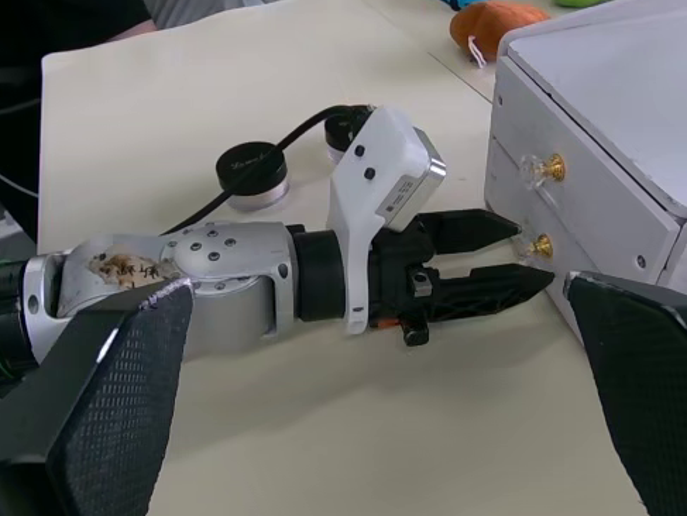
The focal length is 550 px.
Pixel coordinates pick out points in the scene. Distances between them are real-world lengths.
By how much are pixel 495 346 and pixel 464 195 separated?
13.1cm

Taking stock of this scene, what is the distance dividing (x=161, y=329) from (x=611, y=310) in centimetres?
7.2

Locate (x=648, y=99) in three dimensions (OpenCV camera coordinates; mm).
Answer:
(139, -72, 252)

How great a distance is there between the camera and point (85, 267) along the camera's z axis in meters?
0.25

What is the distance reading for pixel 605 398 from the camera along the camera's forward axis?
0.09m

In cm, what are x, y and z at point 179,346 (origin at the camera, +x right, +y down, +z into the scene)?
(-2.9, 1.5, 9.7)

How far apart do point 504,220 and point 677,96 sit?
3.99 inches

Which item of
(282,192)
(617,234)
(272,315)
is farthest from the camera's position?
(282,192)

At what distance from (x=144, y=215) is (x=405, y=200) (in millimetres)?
247

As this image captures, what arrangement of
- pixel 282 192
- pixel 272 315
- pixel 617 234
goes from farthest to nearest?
pixel 282 192, pixel 272 315, pixel 617 234

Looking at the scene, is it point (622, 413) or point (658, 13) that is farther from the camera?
point (658, 13)

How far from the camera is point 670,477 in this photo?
0.08 m

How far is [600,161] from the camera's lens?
0.23 meters

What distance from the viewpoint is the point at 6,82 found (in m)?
0.84

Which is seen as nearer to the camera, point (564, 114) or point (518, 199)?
point (564, 114)

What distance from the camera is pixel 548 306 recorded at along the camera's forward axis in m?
0.32

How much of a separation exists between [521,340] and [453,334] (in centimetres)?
3.6

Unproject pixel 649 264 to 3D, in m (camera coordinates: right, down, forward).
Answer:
(0.118, 0.002, 0.216)

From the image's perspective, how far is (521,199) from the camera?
0.32 metres

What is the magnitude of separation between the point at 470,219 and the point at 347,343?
0.10 metres

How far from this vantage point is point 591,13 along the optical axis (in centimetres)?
31.5

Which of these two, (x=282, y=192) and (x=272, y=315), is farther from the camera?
(x=282, y=192)

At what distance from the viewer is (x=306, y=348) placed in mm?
312
